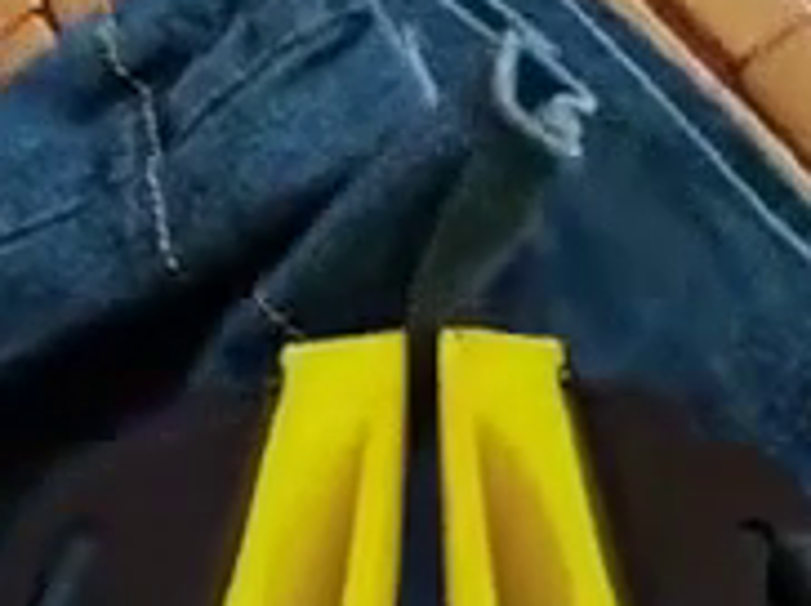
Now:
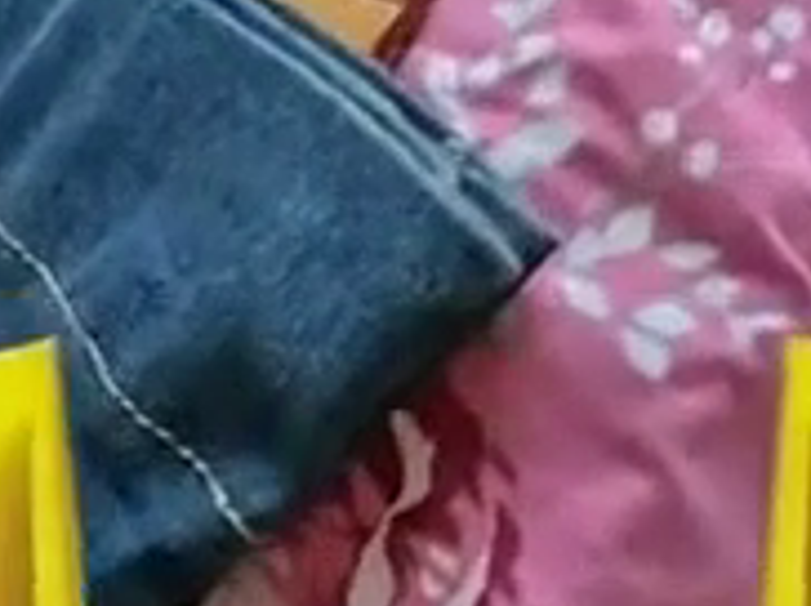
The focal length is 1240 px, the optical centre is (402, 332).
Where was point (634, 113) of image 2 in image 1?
out of view
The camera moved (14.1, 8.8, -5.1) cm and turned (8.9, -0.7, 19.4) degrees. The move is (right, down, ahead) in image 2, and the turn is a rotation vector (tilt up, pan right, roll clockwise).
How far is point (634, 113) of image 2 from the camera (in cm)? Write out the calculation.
Same point in image 1: out of view, so can't triangulate
Depth ~ 21.9 cm
